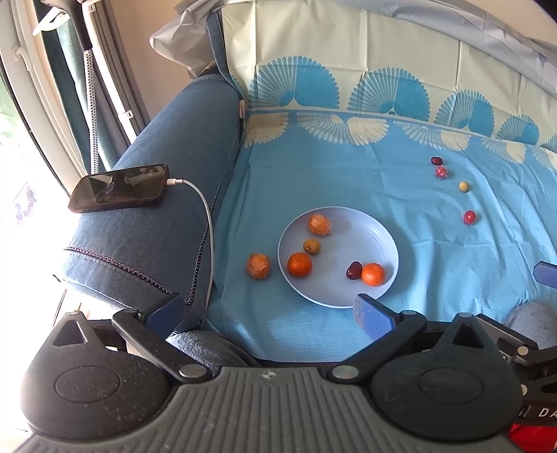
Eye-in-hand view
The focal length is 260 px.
A string stretched from the dark red date at (354,270) to the round pale blue plate at (365,241) would measure 7.6 cm.
The round pale blue plate at (365,241) has a depth from the camera of 42.9 cm.
The range from the camera to the black phone at (118,187) is 32.3 cm.
Of the two, the blue armrest at (180,140) and the blue patterned cloth at (348,180), the farther is the blue patterned cloth.
The distance from the camera to the smooth orange tangerine at (299,265) is 38.3 cm.
Between the wrapped orange fruit at (319,224) and the spot at pixel (321,77), the lens is nearest to the wrapped orange fruit at (319,224).
A string stretched from the smooth orange tangerine at (299,265) to the wrapped orange fruit at (319,224) would measure 9.0 cm.
